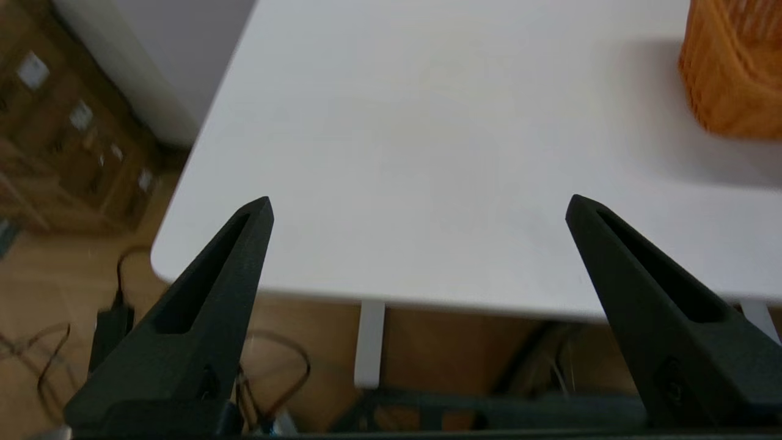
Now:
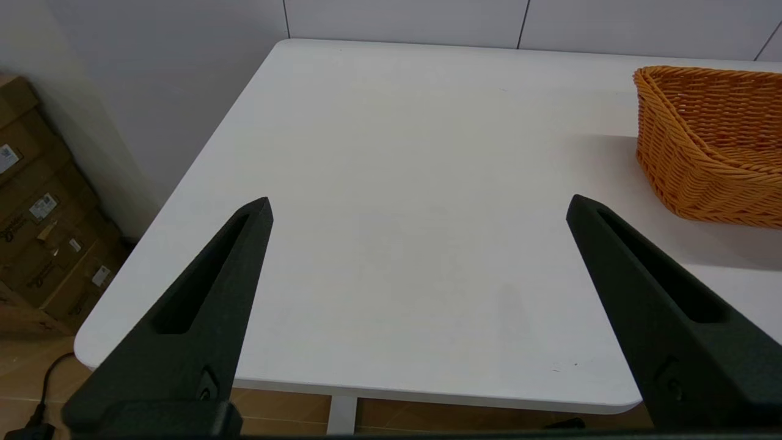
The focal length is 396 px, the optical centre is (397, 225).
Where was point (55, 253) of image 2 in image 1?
[101, 160]
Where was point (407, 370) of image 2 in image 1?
[430, 285]
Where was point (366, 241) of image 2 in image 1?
[392, 165]
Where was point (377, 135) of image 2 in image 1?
[401, 46]
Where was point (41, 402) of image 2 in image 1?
[119, 288]
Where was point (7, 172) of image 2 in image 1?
[43, 84]
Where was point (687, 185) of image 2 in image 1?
[723, 103]
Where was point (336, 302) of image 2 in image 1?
[366, 224]
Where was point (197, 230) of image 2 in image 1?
[235, 156]
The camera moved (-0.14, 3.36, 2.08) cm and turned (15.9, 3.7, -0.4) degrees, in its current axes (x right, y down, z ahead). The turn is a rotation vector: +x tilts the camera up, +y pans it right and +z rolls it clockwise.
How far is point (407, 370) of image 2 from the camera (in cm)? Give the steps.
Same point in image 1: (430, 285)
Lens distortion: small
With the camera's turn undone = (430, 285) rotated by (-15.9, -3.7, 0.4) degrees = (405, 405)
Shift in y = 405 - 370 = 35 px
Pixels from centre = 405 - 225 = 180 px
Depth = (focal length * move down - pixels from centre * move ahead) / shift = (396 * 3.36 - 180 * 2.08) / 35 = (1330.56 - 374.4) / 35 = 956.16 / 35 = 27.3 cm
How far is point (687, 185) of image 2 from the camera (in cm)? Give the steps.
Same point in image 1: (723, 103)
Lens distortion: small
With the camera's turn undone = (723, 103) rotated by (-15.9, -3.7, 0.4) degrees = (670, 221)
Shift in y = 221 - 185 = 36 px
Pixels from centre = 221 - 225 = -4 px
Depth = (focal length * move down - pixels from centre * move ahead) / shift = (396 * 3.36 - (-4) * 2.08) / 36 = (1330.56 - (-8.32)) / 36 = 1338.88 / 36 = 37.2 cm
